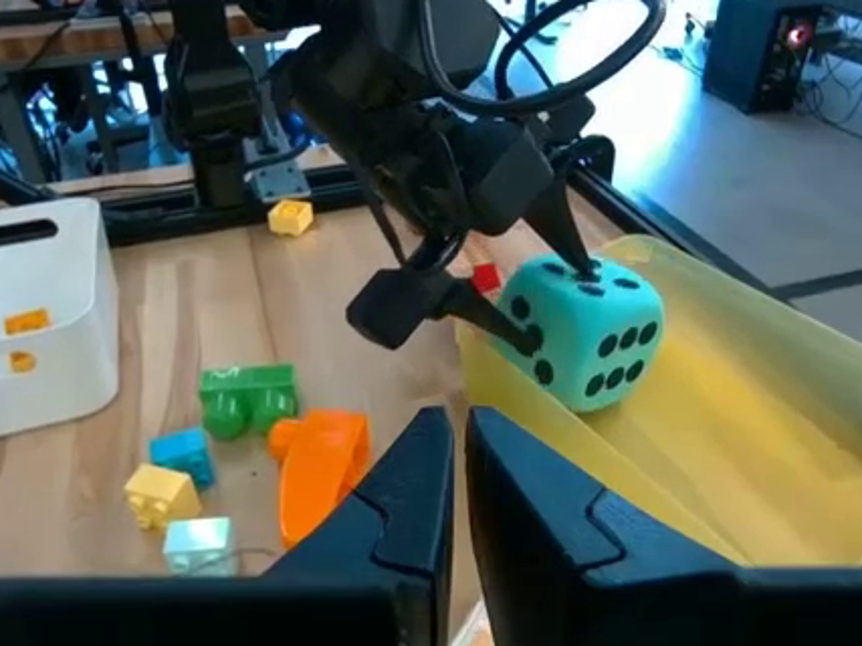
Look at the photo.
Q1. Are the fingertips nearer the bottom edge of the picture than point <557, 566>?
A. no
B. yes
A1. A

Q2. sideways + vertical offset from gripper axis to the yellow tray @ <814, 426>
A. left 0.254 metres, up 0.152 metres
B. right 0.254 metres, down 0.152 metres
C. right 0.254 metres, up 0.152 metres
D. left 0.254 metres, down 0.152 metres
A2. B

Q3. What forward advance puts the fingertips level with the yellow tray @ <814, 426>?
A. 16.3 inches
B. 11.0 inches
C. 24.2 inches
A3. B

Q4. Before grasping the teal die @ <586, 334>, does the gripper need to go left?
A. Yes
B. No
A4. B

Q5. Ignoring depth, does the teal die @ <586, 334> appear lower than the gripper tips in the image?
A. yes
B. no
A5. B

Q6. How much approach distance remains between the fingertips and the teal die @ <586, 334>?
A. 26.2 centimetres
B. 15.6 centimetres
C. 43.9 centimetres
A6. A

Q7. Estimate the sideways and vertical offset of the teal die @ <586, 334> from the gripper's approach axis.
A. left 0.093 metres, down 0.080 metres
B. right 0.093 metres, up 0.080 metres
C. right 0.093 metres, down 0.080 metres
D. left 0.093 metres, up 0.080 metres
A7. C

